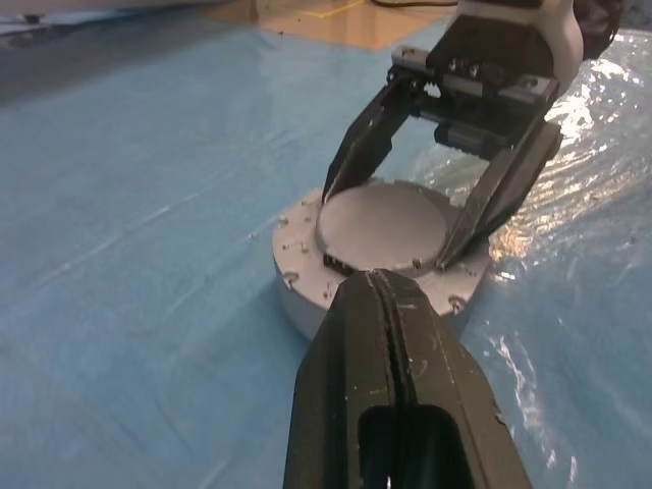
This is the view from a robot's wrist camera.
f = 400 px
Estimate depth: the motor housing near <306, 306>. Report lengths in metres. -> 0.159 m
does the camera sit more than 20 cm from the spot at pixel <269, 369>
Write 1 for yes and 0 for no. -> 0
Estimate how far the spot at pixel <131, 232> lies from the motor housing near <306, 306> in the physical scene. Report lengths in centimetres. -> 13.9 cm
